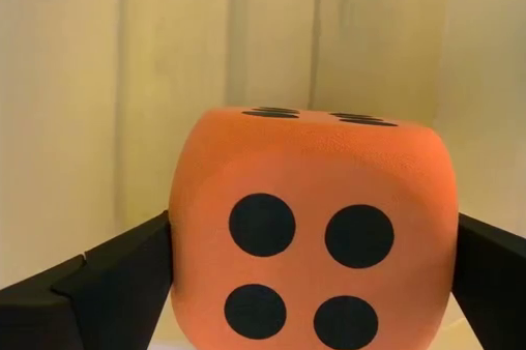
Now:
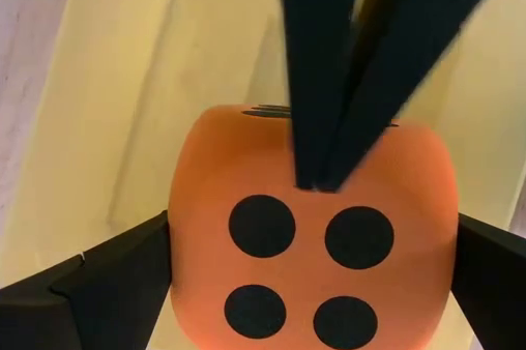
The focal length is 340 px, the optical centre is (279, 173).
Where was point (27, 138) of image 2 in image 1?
[20, 164]
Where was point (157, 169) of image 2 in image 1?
[155, 166]
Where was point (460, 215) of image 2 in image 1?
on the gripper
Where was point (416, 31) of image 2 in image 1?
moved
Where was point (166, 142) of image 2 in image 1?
[156, 136]
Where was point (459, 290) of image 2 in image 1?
on the gripper
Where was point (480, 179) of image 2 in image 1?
[506, 97]
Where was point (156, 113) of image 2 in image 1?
[139, 108]
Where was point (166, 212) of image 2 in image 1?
on the gripper
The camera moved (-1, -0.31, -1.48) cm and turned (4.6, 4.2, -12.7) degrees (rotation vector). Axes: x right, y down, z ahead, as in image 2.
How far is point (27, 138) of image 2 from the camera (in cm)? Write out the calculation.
Same point in image 1: (20, 164)
Lens distortion: small
Without the rotation = (20, 164) rotated by (-4.6, -4.2, 12.7) degrees = (-14, 129)
Shift in x = -14 - 27 = -41 px
Pixels from centre = -14 - 279 = -293 px
Depth = (focal length * move right - pixels from centre * move ahead) / shift = (340 * (-1) - (-293) * (-1.48)) / (-41) = (-340 - 433.64) / (-41) = -773.64 / (-41) = 18.9 cm
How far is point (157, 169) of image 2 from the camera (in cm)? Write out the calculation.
Same point in image 1: (155, 166)
Lens distortion: small
Without the rotation = (155, 166) rotated by (-4.6, -4.2, 12.7) degrees = (128, 163)
Shift in x = 128 - 157 = -29 px
Pixels from centre = 128 - 279 = -151 px
Depth = (focal length * move right - pixels from centre * move ahead) / shift = (340 * (-1) - (-151) * (-1.48)) / (-29) = (-340 - 223.48) / (-29) = -563.48 / (-29) = 19.4 cm
